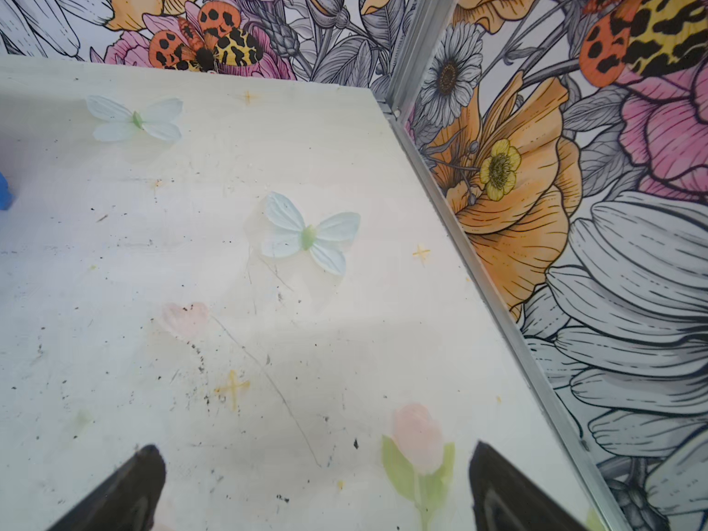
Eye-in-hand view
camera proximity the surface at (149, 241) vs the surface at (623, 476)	The surface at (149, 241)
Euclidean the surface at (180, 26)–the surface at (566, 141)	47.7 cm
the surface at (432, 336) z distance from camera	29.2 cm
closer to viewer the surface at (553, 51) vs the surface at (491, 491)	The surface at (491, 491)
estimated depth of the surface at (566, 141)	34.1 cm
